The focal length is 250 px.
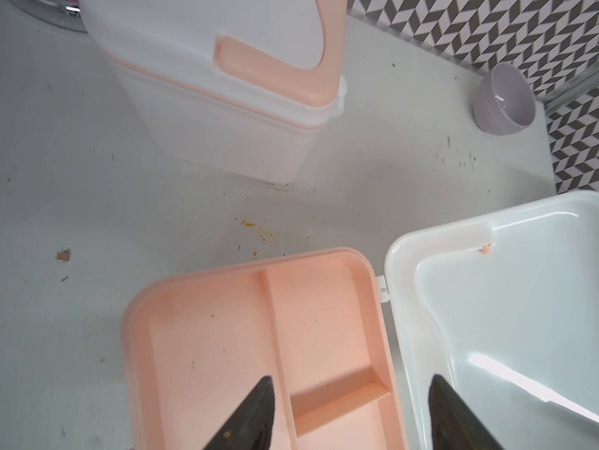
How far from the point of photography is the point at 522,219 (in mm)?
155

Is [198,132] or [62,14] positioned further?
[62,14]

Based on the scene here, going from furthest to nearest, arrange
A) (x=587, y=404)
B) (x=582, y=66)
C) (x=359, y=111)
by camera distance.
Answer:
(x=582, y=66) > (x=359, y=111) > (x=587, y=404)

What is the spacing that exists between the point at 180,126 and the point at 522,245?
0.280 metres

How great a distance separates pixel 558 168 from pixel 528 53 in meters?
0.274

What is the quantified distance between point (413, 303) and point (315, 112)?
0.508 feet

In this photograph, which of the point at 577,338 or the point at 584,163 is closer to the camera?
the point at 577,338

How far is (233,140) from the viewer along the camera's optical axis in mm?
233

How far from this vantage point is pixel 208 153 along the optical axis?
10.74 inches

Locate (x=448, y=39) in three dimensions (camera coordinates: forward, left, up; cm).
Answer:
(45.6, -28.4, 32.7)

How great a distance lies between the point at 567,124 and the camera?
536 mm

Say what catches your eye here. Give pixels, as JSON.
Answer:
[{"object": "open kit", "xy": [244, 269]}]

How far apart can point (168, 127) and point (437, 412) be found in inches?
10.46

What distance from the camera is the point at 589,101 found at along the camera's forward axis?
501 mm

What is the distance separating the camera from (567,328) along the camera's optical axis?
143 mm

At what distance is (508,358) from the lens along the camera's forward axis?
15.7 centimetres

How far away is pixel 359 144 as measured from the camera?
1.248ft

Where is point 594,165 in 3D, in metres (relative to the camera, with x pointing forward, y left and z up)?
(0.480, -0.662, 0.128)
